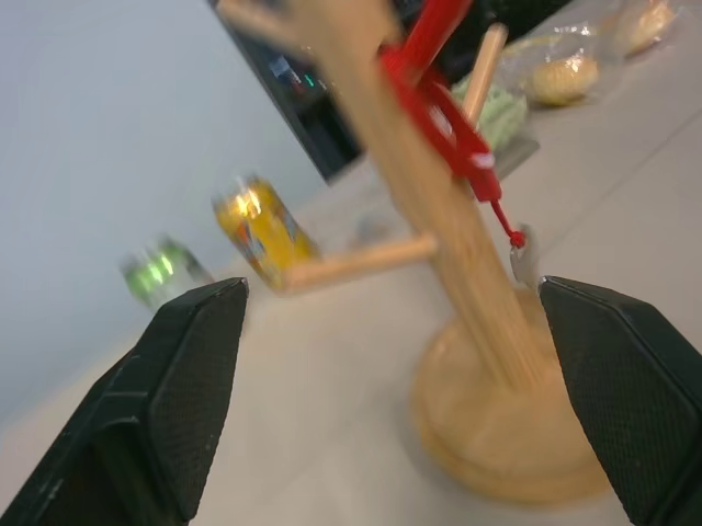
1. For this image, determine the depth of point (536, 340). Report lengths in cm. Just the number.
22
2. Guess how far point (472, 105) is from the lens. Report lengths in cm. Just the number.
18
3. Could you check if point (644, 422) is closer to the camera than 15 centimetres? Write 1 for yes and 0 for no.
1
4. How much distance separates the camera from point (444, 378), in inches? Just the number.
9
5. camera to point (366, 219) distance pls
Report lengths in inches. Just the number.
18
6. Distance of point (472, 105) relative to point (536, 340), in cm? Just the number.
12
